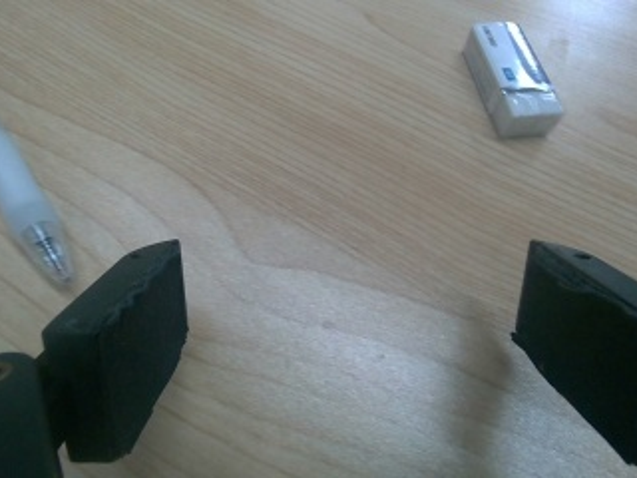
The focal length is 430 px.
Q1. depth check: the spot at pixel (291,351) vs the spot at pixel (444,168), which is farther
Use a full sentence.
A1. Comparing the spot at pixel (291,351) with the spot at pixel (444,168), the object at greater depth is the spot at pixel (444,168).

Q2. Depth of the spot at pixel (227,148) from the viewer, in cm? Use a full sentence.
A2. The distance from the camera to the spot at pixel (227,148) is 13.6 cm.

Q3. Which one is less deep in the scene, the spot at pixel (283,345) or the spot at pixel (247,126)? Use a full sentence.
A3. Of the two, the spot at pixel (283,345) and the spot at pixel (247,126), the one nearest the camera is the spot at pixel (283,345).

